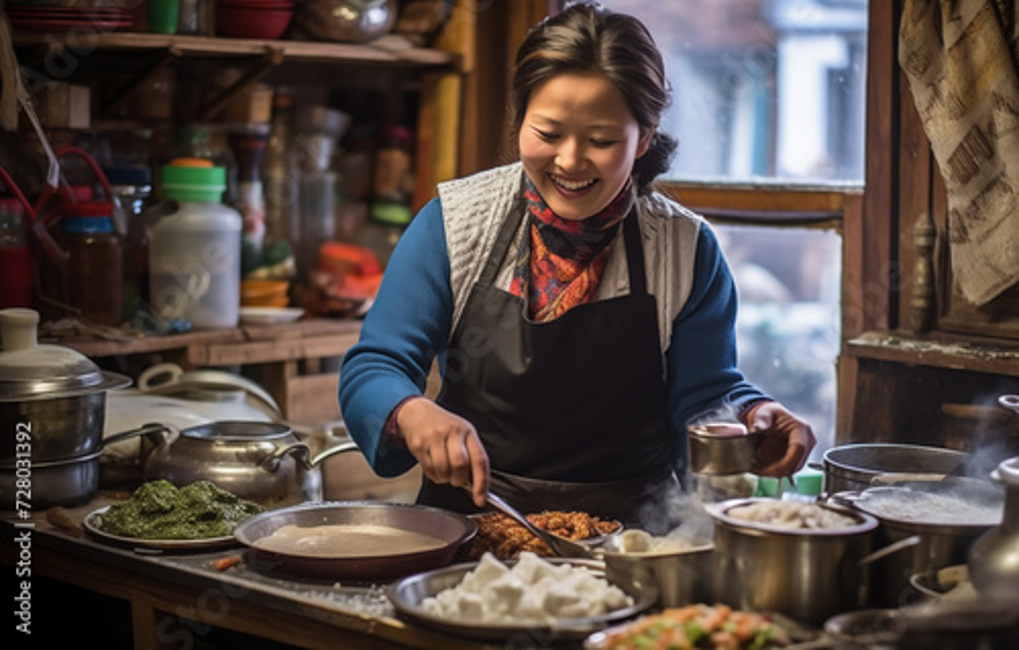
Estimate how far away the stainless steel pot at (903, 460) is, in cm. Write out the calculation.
Opposite edges: (824, 476), (969, 454)
Real size ≈ 29.7 cm
Size in pixels = √((969 - 824)² + (476 - 454)²) = 147 px
Focal length ≈ 1410 px
Distance from the camera = focal length · real size / size in pixels = 1410 · 29.7 / 147 = 284.9 cm
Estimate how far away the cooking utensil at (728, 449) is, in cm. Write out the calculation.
Opposite edges: (688, 440), (760, 440)
Real size ≈ 12.0 cm
Size in pixels = 760 - 688 = 72 px
Distance from the camera = focal length · real size / size in pixels = 1410 · 12.0 / 72 = 235.0 cm
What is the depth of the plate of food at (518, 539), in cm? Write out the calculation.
Opposite edges: (476, 532), (617, 531)
Real size ≈ 25.3 cm
Size in pixels = √((617 - 476)² + (532 - 531)²) = 141 px
Distance from the camera = focal length · real size / size in pixels = 1410 · 25.3 / 141 = 253.0 cm
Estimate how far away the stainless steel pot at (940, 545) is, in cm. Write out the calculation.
Opposite edges: (831, 498), (1004, 498)
Real size ≈ 27.1 cm
Size in pixels = 1004 - 831 = 173 px
Distance from the camera = focal length · real size / size in pixels = 1410 · 27.1 / 173 = 220.9 cm
